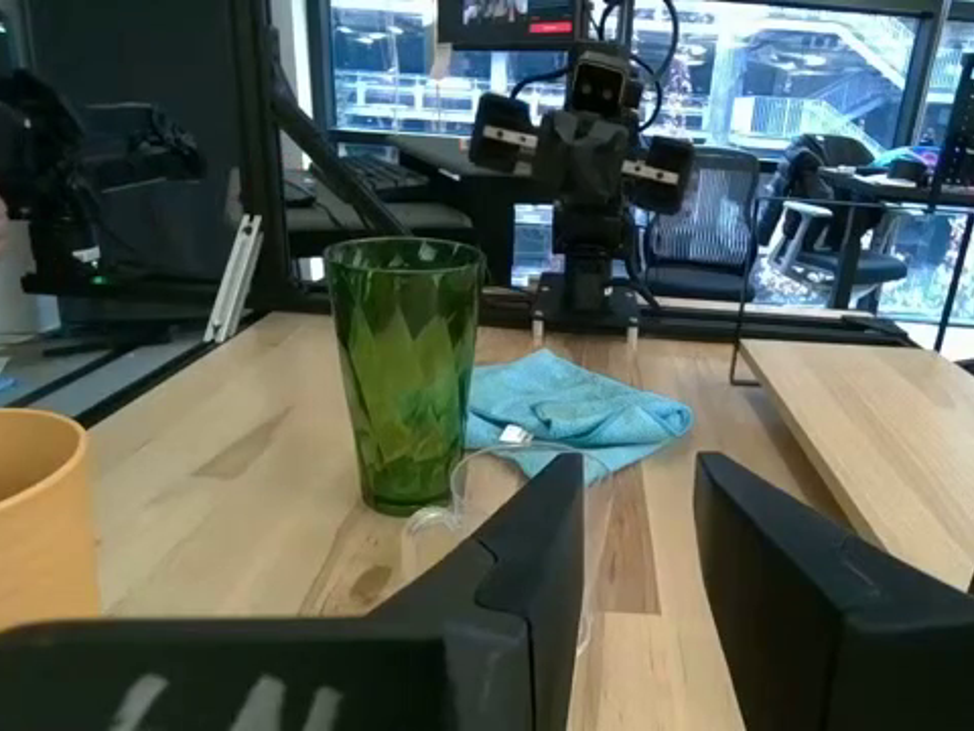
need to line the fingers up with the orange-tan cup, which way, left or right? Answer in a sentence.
Relative to the gripper, the orange-tan cup is on the left.
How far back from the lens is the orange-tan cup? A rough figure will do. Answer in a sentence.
Measured from the camera, the orange-tan cup is 187 millimeters away.
